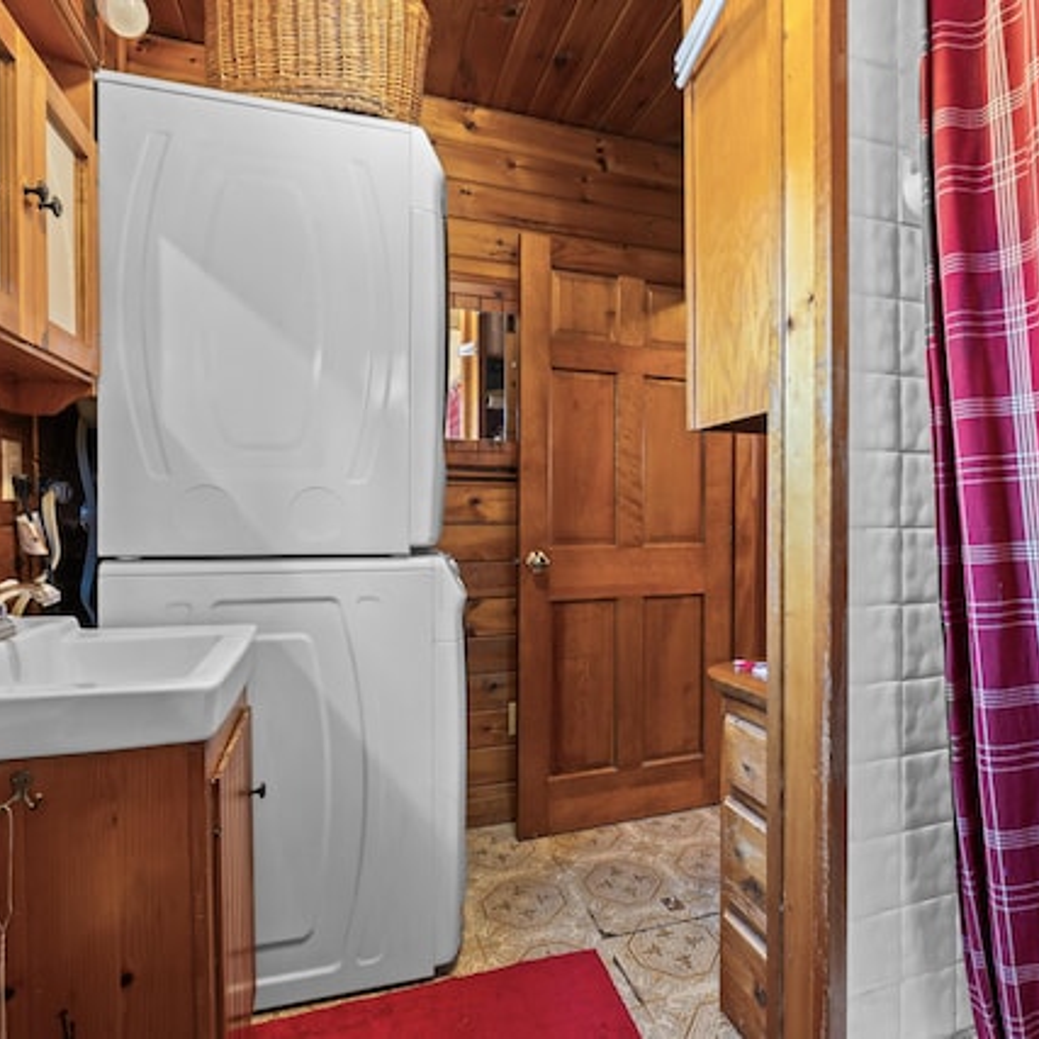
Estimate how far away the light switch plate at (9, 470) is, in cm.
142.6
